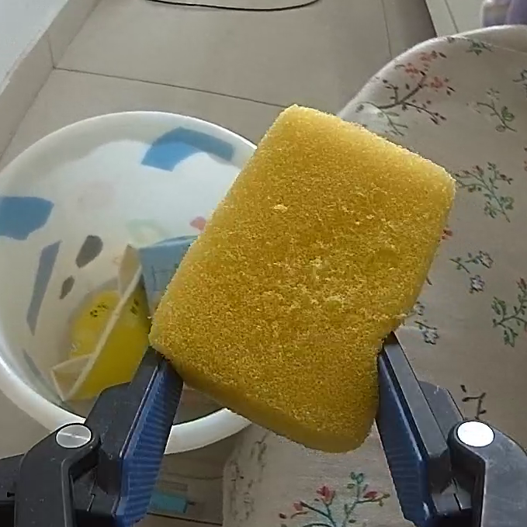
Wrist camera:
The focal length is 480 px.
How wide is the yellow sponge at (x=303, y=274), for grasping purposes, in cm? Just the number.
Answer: 5.2
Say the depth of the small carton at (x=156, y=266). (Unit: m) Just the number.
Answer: 0.318
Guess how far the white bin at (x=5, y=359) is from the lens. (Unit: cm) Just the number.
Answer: 18.0
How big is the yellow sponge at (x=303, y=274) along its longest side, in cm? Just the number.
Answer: 7.8
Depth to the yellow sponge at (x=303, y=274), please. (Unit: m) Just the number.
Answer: 0.108
